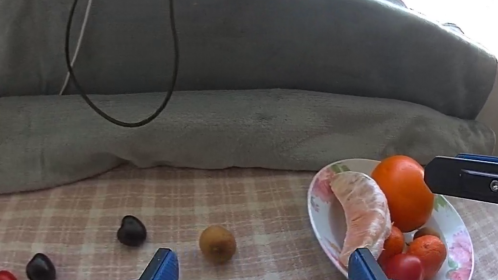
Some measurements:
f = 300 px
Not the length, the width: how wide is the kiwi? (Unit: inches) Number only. 1.2
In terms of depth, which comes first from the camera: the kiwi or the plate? kiwi
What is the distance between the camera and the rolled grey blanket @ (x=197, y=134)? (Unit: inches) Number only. 10.5
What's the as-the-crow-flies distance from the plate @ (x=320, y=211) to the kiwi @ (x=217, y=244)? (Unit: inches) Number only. 3.6
